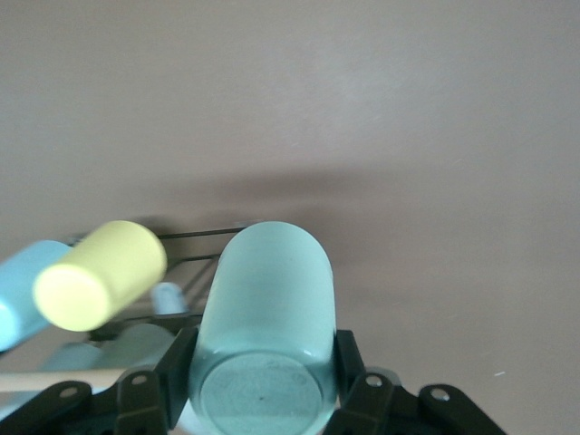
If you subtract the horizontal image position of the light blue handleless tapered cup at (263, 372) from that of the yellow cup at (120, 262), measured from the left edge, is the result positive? no
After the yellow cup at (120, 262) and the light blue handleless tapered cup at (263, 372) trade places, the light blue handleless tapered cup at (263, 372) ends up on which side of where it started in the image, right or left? left
